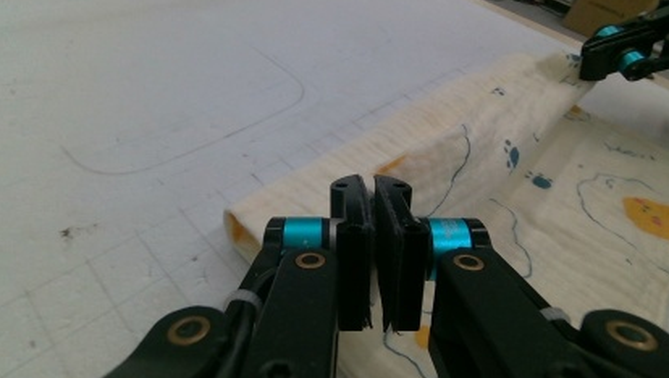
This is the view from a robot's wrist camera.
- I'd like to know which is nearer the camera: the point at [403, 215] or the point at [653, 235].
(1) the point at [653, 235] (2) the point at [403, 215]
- 2
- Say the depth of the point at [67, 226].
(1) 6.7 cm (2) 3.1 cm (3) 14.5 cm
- 3
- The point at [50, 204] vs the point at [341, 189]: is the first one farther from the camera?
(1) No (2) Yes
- 2
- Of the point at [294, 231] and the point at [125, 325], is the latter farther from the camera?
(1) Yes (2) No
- 1
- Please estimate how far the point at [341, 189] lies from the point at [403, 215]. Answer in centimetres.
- 2.3 cm.
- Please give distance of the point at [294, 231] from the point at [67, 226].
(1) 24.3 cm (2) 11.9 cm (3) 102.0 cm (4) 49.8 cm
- 2
